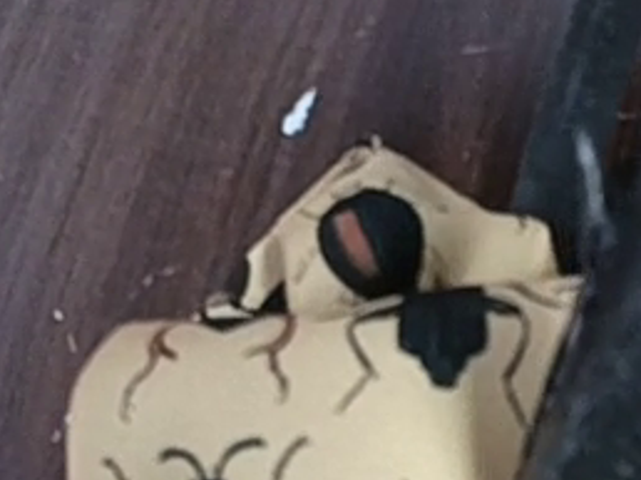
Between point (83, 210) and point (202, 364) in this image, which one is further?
point (83, 210)

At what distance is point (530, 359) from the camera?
75mm

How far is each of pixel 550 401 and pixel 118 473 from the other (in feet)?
0.148

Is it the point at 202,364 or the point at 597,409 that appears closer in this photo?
the point at 597,409

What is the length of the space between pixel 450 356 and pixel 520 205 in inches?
1.80

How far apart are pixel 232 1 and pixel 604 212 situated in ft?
0.264

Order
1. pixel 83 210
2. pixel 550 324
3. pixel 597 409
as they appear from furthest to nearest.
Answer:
pixel 83 210 → pixel 550 324 → pixel 597 409

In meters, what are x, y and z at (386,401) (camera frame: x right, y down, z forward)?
(0.006, 0.015, 0.075)

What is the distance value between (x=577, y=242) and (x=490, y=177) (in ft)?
0.073

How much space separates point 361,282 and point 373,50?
0.177 ft

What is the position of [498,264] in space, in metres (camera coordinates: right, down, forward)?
(0.023, 0.003, 0.105)

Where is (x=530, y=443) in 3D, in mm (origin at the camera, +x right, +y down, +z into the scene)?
(17, 16, 63)

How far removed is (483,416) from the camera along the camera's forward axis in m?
0.073

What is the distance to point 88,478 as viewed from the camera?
82 millimetres

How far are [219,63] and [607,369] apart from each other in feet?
0.363

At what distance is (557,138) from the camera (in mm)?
112

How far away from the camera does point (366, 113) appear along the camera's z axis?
0.457 feet

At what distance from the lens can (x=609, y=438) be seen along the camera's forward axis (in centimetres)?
5.4

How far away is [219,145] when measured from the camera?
5.57 inches

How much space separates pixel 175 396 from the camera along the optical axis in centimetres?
8.2

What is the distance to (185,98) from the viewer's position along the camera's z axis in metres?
0.146

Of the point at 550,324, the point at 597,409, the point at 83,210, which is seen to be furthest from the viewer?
the point at 83,210
